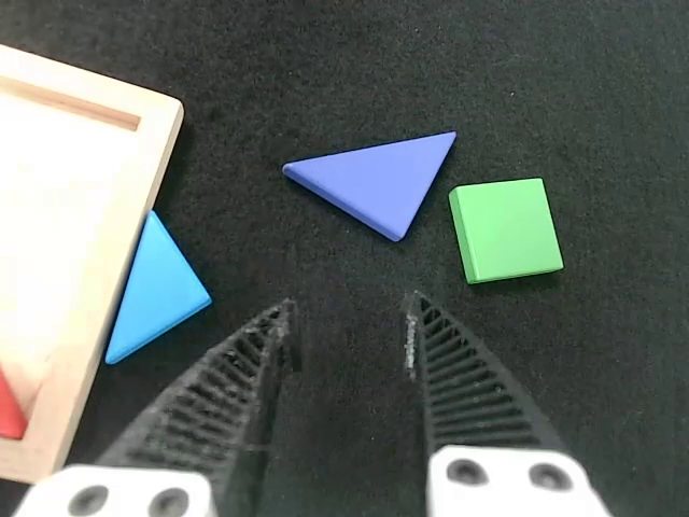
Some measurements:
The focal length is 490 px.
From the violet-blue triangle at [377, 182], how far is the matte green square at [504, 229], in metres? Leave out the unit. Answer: 0.049
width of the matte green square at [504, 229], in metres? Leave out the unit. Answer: 0.036
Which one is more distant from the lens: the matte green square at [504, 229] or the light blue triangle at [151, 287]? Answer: matte green square
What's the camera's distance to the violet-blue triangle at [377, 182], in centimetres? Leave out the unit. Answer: 17.2
